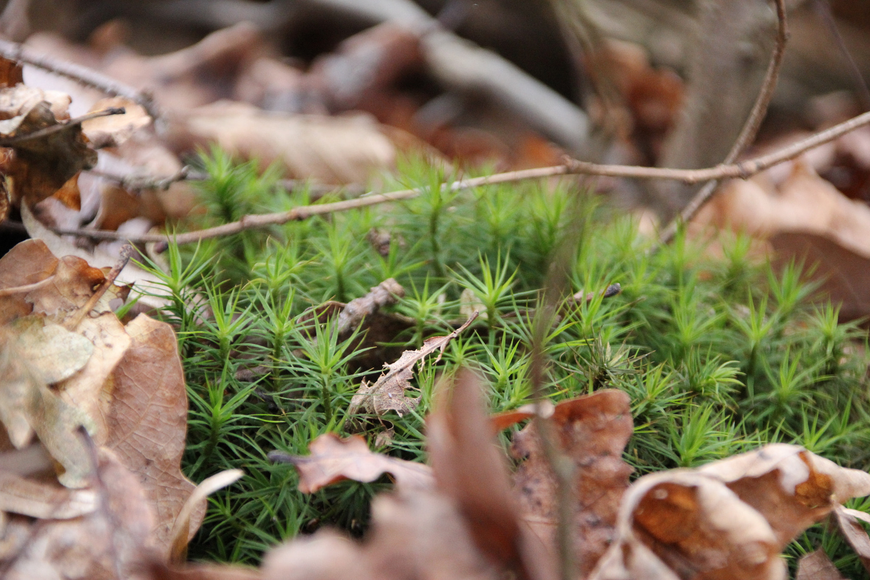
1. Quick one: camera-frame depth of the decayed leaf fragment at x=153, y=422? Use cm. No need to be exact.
16 centimeters
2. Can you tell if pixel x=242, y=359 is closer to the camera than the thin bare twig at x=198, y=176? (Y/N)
Y
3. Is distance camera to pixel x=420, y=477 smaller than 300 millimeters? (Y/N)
Y
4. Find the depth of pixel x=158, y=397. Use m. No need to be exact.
0.16 meters
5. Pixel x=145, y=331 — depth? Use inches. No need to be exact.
7 inches
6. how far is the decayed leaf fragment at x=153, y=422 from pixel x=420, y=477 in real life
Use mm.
53 millimeters
